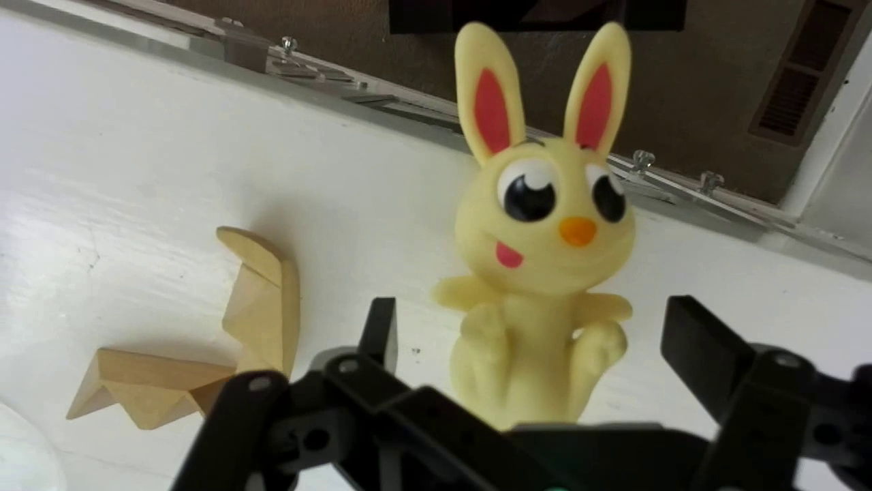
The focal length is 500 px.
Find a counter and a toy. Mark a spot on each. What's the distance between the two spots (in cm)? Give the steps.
Counter: at (135, 170), depth ~ 18.6 cm
Toy: at (545, 239), depth ~ 13.8 cm
Difference across the image ~ 14.5 cm
Depth difference = 18.6 - 13.8 = 4.8 cm
Total distance = sqrt(difference across the image**2 + depth difference**2) = sqrt(14.5**2 + 4.8**2) = 15.3 cm
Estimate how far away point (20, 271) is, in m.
0.204
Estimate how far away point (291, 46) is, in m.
0.934
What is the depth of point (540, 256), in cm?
14.0
